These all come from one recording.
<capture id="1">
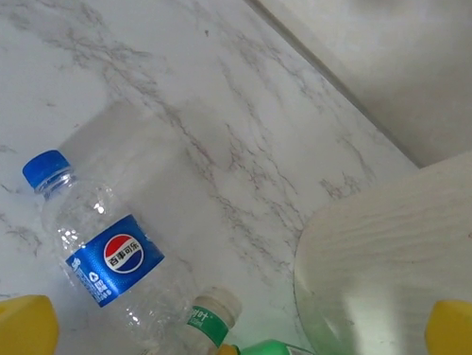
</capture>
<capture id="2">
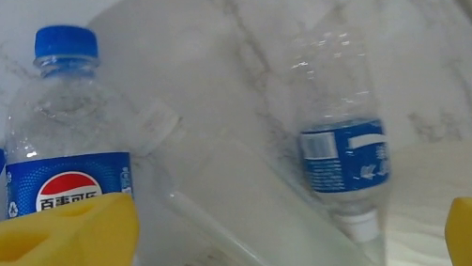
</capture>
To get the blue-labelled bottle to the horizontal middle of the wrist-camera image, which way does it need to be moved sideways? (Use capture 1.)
right
